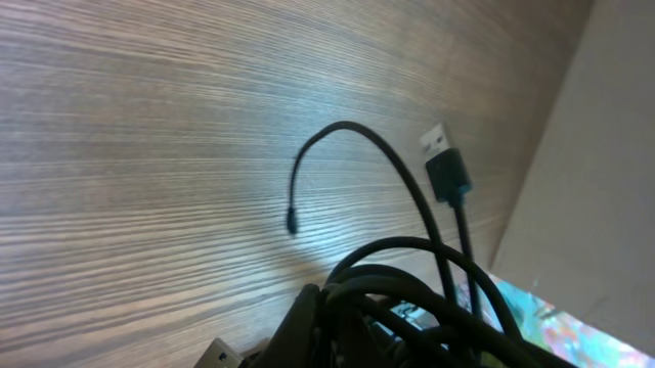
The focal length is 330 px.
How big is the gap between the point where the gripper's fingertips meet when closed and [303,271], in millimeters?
354

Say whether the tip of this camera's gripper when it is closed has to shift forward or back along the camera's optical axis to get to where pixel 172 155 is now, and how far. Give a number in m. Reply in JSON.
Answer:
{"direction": "forward", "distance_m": 0.188}

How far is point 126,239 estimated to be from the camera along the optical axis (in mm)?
284

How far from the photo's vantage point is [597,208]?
0.72 metres

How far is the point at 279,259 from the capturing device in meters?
0.40

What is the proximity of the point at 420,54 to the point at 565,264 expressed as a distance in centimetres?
66.4

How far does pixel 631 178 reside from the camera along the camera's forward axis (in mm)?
677

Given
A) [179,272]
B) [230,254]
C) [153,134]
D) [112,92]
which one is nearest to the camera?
[112,92]

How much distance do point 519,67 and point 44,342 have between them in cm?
75.4

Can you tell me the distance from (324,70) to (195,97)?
136 mm

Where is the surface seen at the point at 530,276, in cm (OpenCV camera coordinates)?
(51.2, 23.2, 83.2)

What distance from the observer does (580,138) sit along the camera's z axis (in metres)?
0.73

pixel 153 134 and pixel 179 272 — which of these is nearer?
pixel 153 134

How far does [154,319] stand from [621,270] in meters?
0.88

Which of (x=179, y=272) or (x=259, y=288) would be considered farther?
(x=259, y=288)

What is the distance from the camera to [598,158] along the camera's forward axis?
0.71 metres

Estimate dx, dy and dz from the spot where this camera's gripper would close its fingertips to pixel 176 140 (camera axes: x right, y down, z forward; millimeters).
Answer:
(-128, -71, 185)

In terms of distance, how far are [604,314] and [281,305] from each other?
0.75m

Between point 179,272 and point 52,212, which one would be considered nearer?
point 52,212

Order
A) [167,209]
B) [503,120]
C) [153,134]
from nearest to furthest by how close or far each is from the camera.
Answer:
[153,134]
[167,209]
[503,120]

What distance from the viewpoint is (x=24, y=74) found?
20.9 cm

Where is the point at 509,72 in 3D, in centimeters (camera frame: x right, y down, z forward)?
(32.0, -20.0, 58.2)

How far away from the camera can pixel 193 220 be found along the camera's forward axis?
316mm

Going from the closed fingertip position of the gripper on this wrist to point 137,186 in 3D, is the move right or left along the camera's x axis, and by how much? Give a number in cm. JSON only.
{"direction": "left", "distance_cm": 15.8}

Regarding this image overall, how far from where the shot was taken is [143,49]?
0.797 feet

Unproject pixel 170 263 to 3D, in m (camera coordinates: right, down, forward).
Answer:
(-0.152, 0.075, 0.317)

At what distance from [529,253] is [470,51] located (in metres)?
0.58
